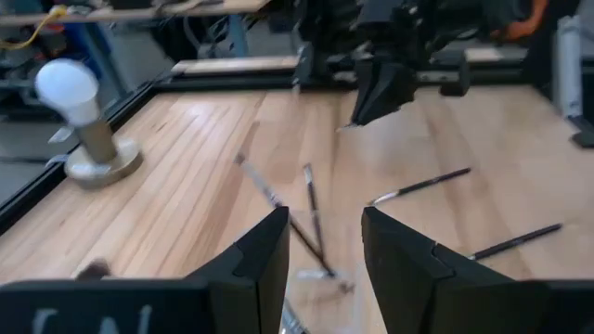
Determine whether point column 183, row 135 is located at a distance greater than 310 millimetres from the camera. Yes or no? yes
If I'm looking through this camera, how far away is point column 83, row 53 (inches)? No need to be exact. It's 102 inches away.
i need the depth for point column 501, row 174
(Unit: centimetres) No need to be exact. Depth: 36 centimetres.
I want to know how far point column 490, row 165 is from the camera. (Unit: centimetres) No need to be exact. Roughly 37 centimetres from the viewpoint.
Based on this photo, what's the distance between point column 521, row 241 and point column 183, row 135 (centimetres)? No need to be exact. Roughly 47 centimetres.
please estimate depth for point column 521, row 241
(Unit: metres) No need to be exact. I'd estimate 0.29 metres.
